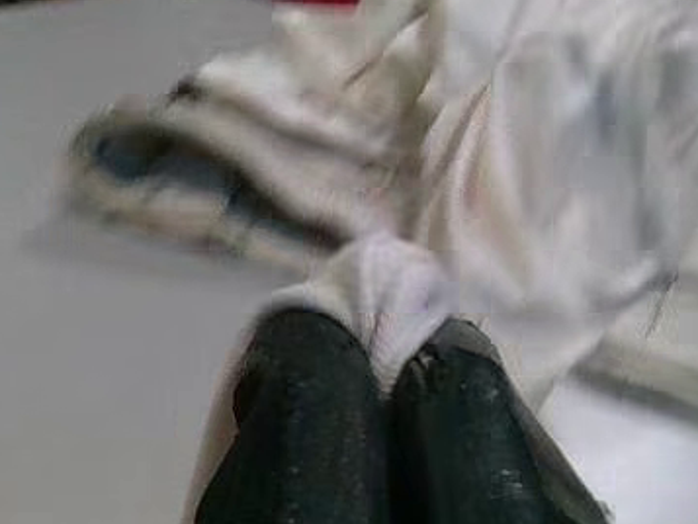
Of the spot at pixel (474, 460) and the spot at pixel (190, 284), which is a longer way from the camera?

The spot at pixel (190, 284).

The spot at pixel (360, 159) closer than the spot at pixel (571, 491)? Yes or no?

No.

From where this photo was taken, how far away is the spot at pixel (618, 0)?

14.7 inches.

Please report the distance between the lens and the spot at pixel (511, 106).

13.0 inches.

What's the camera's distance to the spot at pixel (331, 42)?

15.1 inches.

